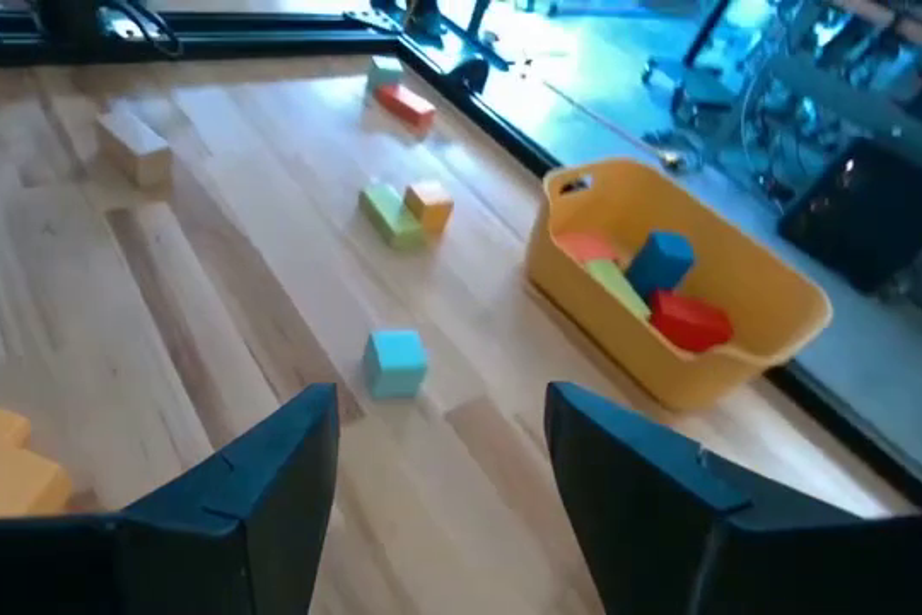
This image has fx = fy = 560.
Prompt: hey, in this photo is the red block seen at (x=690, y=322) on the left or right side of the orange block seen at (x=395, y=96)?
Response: right

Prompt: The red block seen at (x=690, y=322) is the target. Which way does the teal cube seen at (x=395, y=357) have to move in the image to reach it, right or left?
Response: right

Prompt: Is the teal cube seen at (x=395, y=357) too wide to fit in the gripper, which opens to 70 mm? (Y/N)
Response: N

